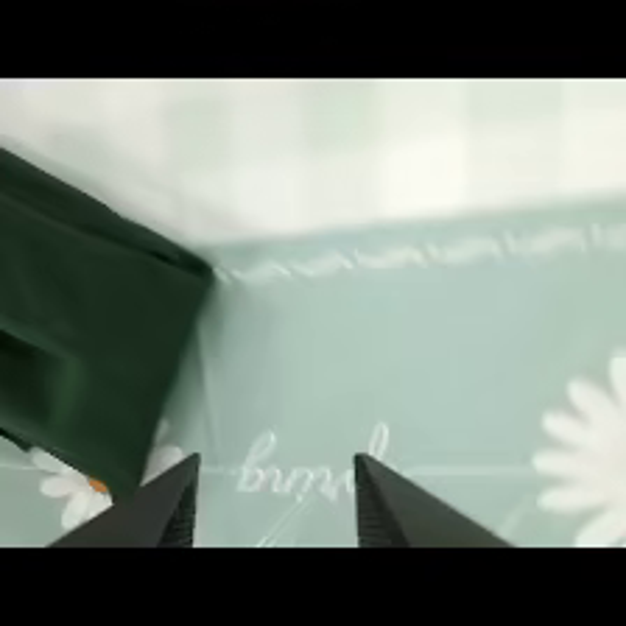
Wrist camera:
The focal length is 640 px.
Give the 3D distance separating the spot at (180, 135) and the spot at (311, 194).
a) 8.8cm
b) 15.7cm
a)
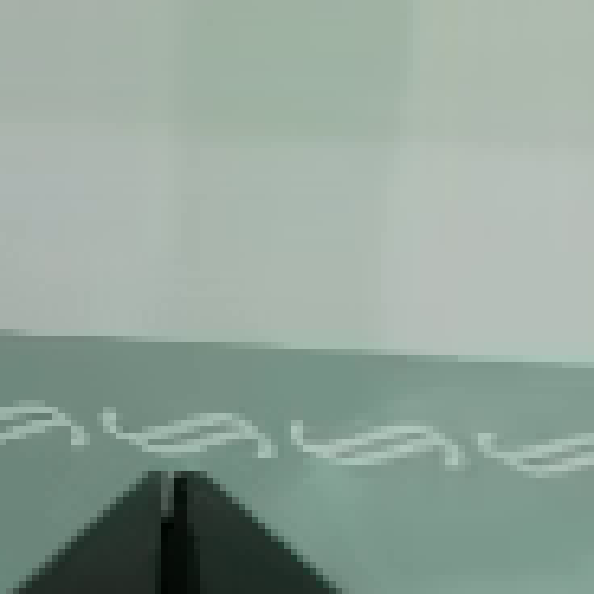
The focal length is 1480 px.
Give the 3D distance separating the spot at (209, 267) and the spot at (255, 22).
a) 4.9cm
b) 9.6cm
a)
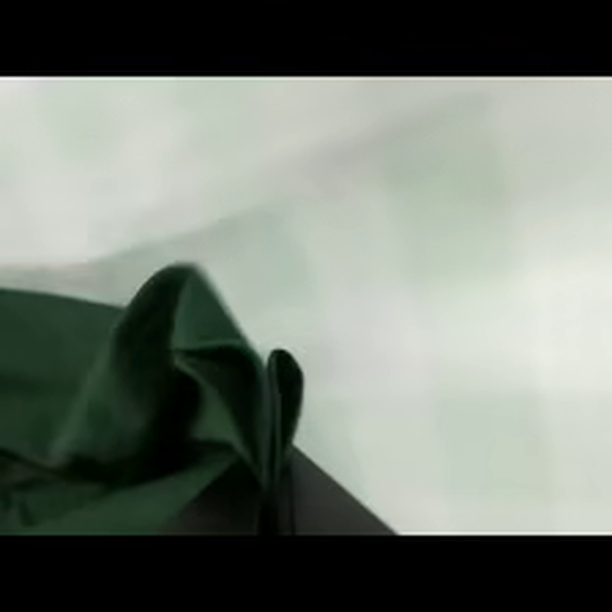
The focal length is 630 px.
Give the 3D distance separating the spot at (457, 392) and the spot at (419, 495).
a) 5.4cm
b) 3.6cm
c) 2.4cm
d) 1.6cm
a)
